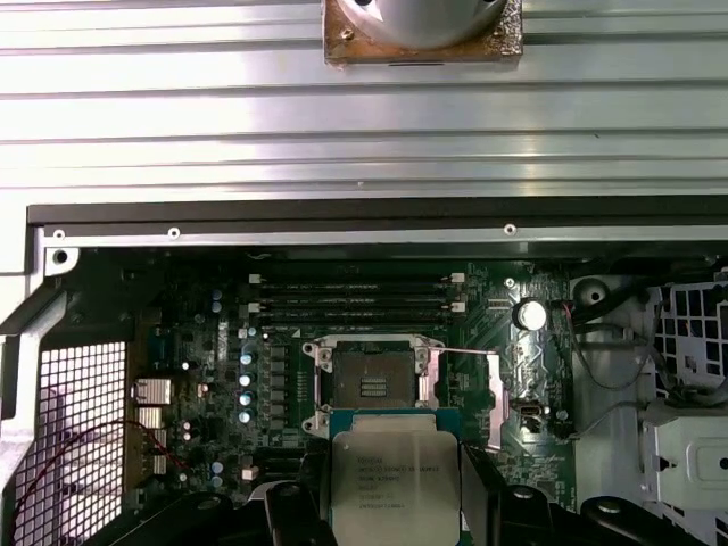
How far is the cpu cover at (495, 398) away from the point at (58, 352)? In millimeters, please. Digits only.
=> 273
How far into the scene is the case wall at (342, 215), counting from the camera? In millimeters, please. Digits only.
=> 182
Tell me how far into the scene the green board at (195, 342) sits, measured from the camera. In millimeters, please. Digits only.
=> 333
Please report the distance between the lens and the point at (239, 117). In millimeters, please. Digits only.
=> 368
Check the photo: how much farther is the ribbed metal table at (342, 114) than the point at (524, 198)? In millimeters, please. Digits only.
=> 186
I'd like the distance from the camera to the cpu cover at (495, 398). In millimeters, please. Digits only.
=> 322
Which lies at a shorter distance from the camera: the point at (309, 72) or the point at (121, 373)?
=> point at (121, 373)
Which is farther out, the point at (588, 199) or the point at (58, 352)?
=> point at (58, 352)
